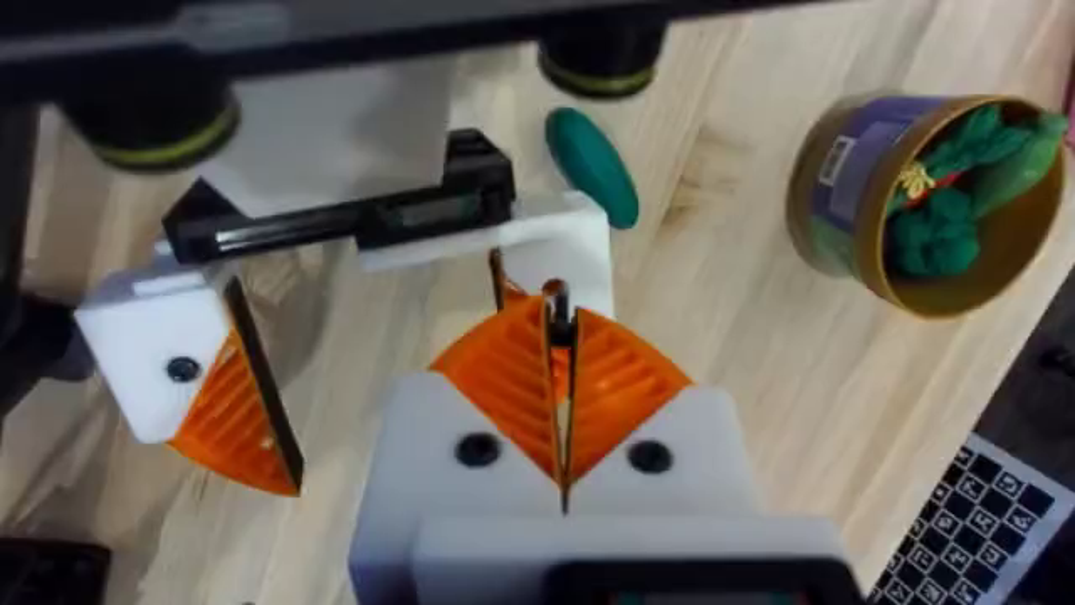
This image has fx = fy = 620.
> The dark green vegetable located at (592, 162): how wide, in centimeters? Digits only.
3.4
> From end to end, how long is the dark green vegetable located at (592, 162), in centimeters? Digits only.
8.9
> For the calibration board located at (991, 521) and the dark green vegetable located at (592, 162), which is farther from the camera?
calibration board
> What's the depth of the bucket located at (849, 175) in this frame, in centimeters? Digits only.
38.9
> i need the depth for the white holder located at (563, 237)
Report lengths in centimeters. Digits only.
21.3
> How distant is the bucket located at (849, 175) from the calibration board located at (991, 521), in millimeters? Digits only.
1385
